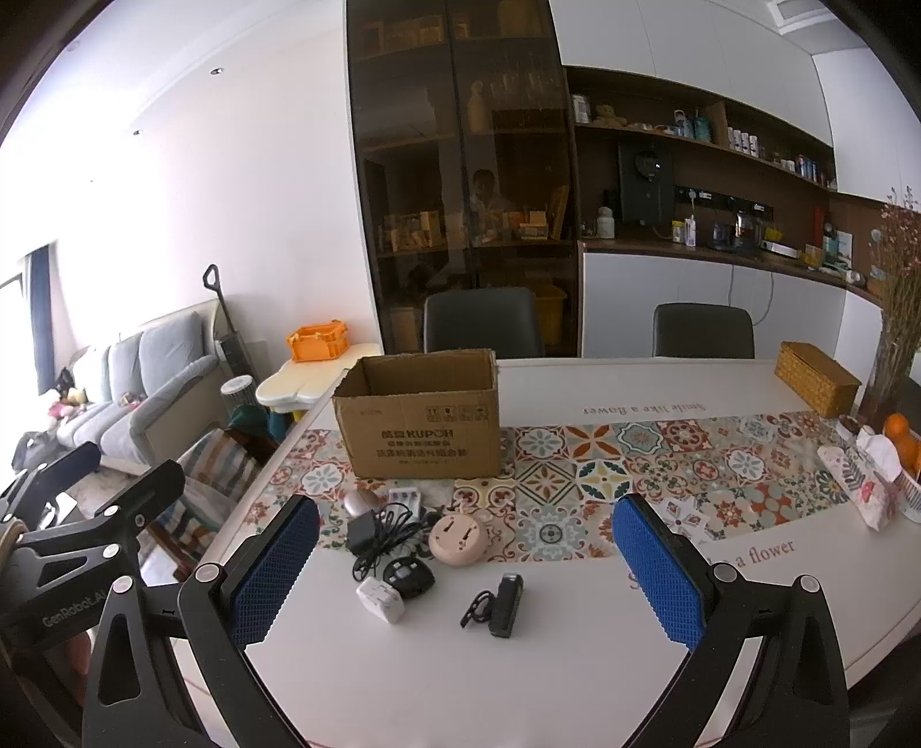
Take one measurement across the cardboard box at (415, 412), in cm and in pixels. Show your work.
Real size ≈ 20.0 cm
Opposite edges: (413, 353), (419, 478)
Size in the image = √((419 - 413)² + (478 - 353)²) = 125 px
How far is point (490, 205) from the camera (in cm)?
130.7
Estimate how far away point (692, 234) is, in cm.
120.4
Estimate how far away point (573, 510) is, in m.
0.453
